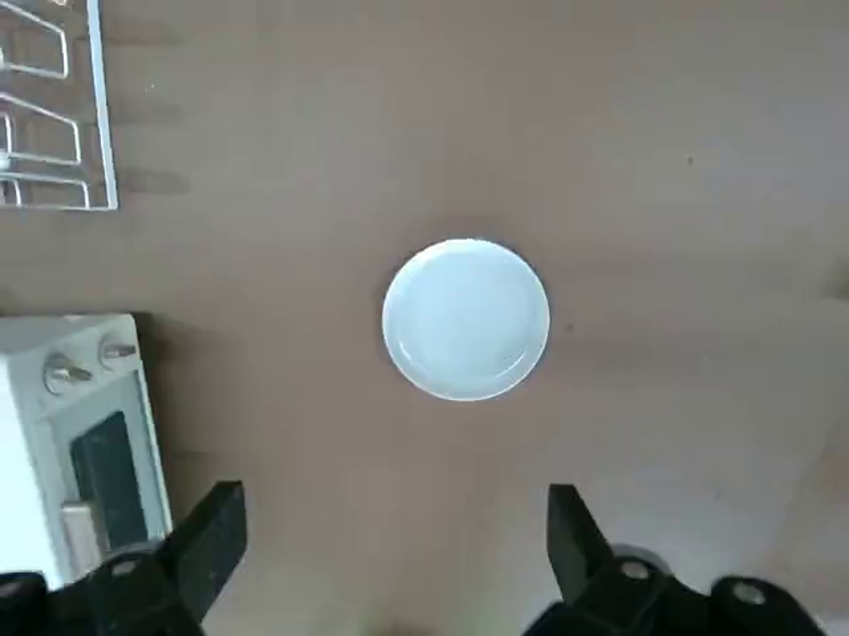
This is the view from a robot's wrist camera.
<question>In 3D, how far are the fingertips from the plate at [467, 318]?</question>
<answer>About 0.432 m.</answer>
